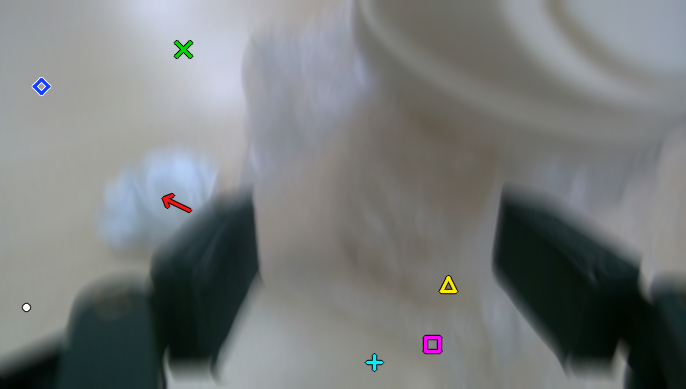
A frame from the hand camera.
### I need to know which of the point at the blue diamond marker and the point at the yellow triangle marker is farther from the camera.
the point at the blue diamond marker

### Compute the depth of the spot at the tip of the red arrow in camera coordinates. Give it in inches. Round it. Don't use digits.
eight inches

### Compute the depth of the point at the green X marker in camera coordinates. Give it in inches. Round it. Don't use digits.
thirteen inches

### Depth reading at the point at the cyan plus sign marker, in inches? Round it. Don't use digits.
seven inches

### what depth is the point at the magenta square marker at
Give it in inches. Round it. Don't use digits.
seven inches

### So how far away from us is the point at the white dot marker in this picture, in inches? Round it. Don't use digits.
seven inches

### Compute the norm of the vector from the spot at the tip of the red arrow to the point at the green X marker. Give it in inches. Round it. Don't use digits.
eight inches

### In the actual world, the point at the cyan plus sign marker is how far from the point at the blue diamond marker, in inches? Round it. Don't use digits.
twelve inches

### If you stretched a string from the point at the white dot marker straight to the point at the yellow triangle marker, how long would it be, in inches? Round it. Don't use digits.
nine inches

